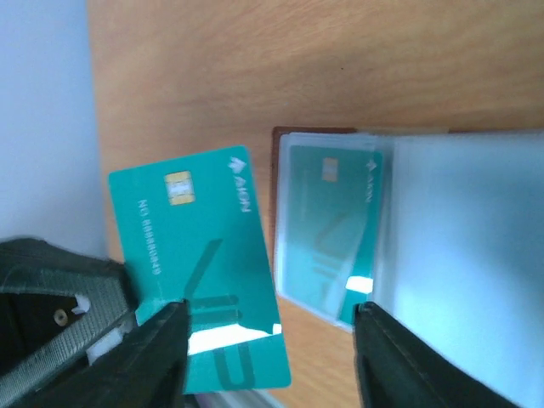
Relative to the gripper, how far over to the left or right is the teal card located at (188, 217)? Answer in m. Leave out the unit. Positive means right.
-0.028
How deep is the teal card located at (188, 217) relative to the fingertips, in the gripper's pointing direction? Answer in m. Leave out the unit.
0.027
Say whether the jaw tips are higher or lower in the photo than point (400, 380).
higher
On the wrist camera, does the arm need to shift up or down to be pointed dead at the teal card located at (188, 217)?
up
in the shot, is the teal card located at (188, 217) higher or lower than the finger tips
higher
